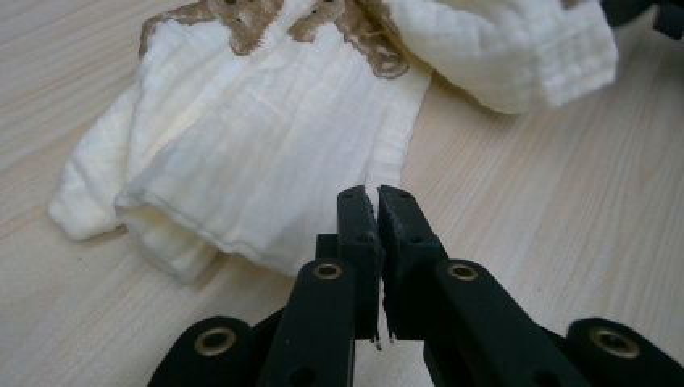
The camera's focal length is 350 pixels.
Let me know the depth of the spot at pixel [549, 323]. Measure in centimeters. ~14.3 centimeters
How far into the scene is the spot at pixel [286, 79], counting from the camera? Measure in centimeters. ~16.0 centimeters
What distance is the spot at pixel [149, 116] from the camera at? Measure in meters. ~0.129 meters
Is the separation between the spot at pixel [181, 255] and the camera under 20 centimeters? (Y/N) Y
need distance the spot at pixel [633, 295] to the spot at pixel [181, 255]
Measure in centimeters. ~19.1 centimeters
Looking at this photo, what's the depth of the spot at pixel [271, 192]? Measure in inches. ~5.3 inches
